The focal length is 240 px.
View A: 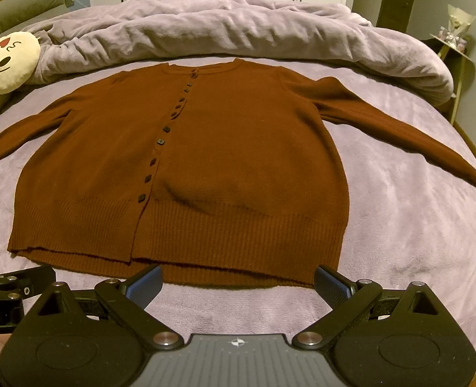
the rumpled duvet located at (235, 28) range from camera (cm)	53.8
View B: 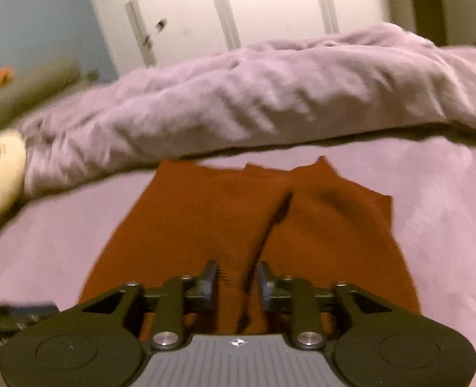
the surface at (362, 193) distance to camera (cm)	20.1
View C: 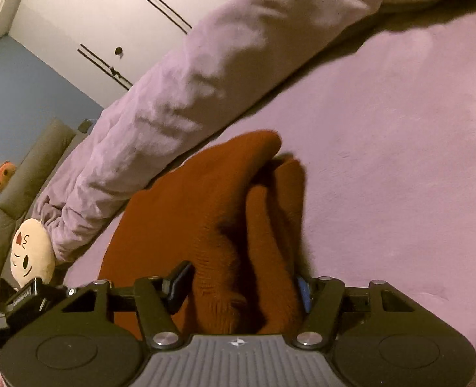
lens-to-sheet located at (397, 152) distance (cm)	12.9
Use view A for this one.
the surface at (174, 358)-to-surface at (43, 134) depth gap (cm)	32.1
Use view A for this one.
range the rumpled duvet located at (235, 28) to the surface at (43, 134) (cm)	52.6
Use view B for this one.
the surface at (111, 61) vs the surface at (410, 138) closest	surface at (410, 138)
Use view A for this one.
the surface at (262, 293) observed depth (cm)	21.3
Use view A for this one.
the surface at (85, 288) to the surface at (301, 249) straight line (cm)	22.5
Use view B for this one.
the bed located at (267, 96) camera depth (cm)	34.4
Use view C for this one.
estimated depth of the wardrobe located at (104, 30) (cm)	155.2
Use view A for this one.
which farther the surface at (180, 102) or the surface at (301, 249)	surface at (180, 102)
